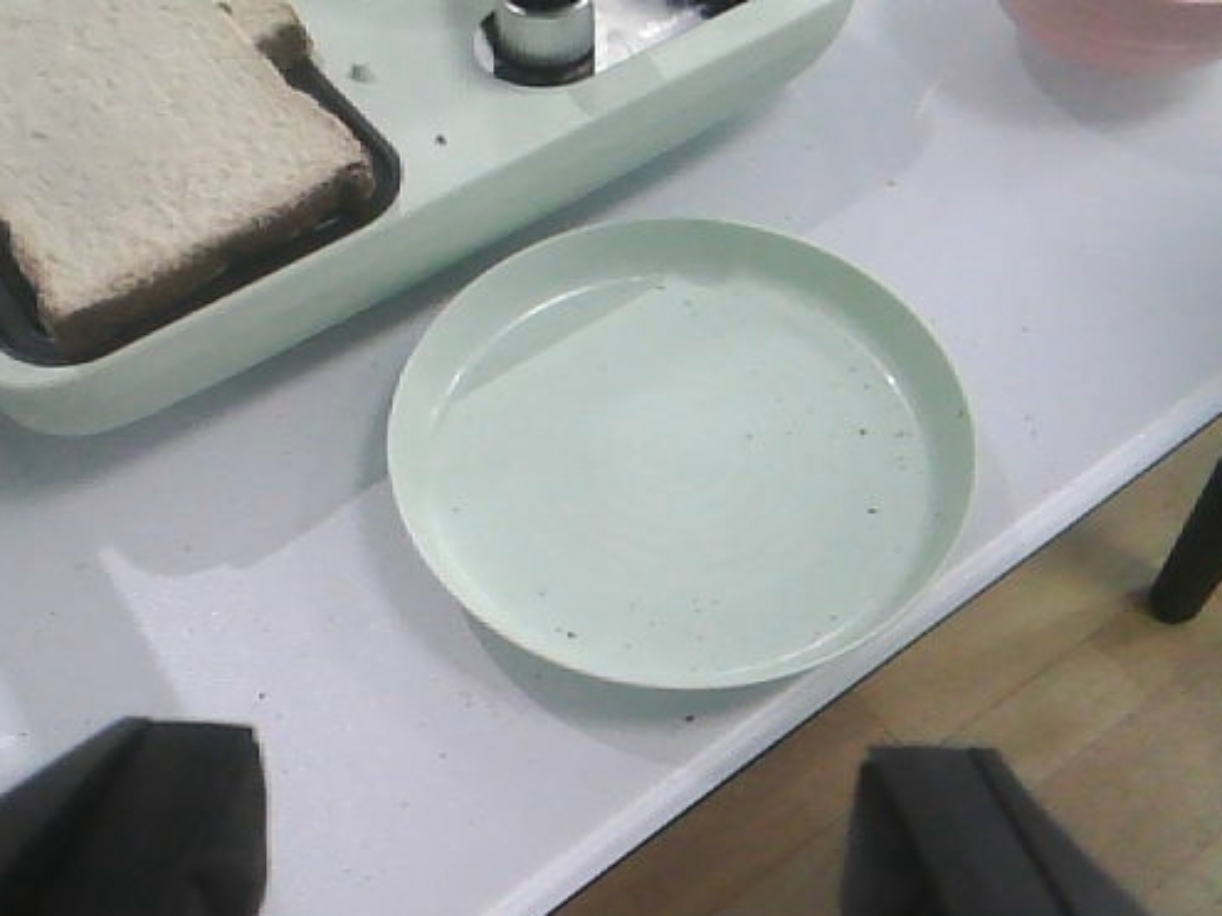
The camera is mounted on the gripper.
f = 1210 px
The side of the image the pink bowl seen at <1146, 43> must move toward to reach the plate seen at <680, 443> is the left.
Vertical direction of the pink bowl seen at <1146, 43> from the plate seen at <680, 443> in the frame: up
